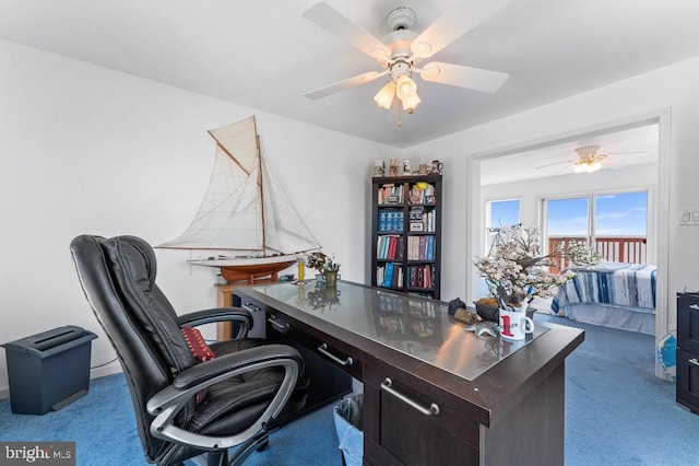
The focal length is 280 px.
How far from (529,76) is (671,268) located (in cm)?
181

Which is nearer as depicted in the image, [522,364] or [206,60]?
[522,364]

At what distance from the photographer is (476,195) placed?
135 inches

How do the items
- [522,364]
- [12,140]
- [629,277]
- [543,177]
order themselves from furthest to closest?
[543,177] → [629,277] → [12,140] → [522,364]

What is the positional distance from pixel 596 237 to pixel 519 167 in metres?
2.08

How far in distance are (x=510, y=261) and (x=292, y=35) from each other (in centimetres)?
183

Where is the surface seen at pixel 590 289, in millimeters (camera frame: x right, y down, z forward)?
(3012, 703, 3543)

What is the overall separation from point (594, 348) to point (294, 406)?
3130 mm

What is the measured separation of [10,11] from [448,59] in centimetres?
273

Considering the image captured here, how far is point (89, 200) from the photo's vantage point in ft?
7.07

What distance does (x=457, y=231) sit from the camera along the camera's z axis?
3.52 m

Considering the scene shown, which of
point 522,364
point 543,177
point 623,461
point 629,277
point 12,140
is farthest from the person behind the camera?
point 543,177

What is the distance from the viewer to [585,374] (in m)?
2.27

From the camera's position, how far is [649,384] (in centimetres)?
211

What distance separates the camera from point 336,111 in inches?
115

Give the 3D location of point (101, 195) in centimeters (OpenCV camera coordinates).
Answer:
(-193, -29, 220)

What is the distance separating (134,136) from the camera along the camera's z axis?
7.61 ft

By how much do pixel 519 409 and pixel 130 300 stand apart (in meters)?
1.20

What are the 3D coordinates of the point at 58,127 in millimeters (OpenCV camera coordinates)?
(-2111, -764, 2055)

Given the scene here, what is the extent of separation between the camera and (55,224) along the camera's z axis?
2051 millimetres

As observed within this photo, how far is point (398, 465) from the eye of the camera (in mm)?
858

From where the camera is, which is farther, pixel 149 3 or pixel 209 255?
pixel 209 255

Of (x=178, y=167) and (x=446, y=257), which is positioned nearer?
(x=178, y=167)
